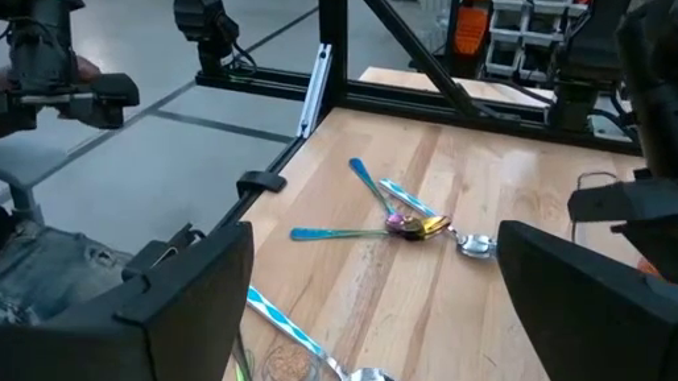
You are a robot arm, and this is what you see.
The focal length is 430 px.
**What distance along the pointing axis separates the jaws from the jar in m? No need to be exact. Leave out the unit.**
0.17

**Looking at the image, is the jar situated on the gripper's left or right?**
left

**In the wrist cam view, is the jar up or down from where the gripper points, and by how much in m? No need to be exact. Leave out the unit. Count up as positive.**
-0.22

